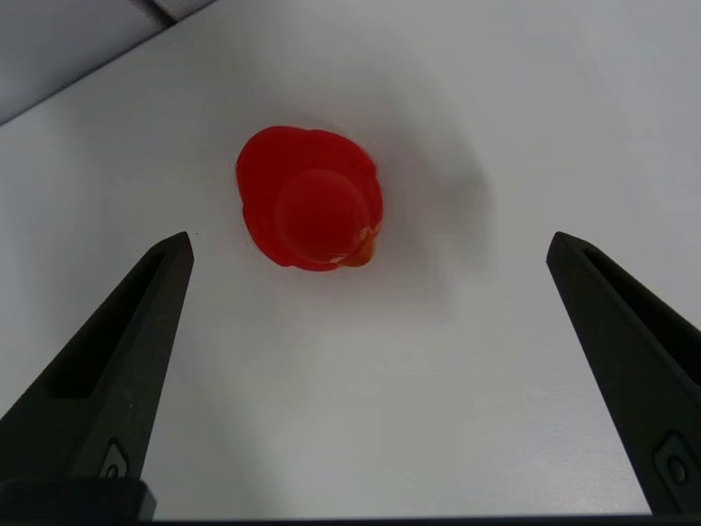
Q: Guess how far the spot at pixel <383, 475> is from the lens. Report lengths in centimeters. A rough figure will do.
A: approx. 18 cm
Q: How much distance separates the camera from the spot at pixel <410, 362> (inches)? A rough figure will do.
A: approx. 7 in
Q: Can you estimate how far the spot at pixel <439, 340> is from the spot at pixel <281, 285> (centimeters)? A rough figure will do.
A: approx. 6 cm
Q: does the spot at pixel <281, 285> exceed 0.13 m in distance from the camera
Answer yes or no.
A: yes
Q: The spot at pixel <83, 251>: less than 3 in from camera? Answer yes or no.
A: no
